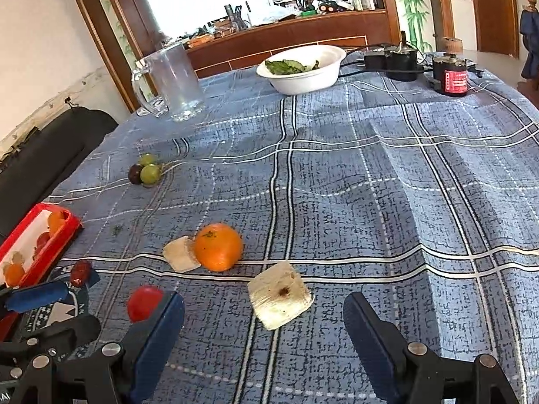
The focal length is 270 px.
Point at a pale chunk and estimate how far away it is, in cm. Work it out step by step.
Location: (278, 293)
Edges: (254, 310), (302, 280)
Apparent span = √((302 - 254)² + (310 - 280)²) = 57 px
Real span ≈ 3.0 cm
Distance from the camera = focal length · real span / apparent span = 270 · 3.0 / 57 = 14.2 cm
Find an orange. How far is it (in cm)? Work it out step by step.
Location: (217, 246)
Edges: (197, 234), (238, 260)
Apparent span = √((238 - 197)² + (260 - 234)²) = 49 px
Real span ≈ 3.5 cm
Distance from the camera = focal length · real span / apparent span = 270 · 3.5 / 49 = 19.3 cm
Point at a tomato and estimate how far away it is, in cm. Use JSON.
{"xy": [145, 299], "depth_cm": 16.6}
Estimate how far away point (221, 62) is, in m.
1.044
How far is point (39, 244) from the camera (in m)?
0.278
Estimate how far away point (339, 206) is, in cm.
20.8
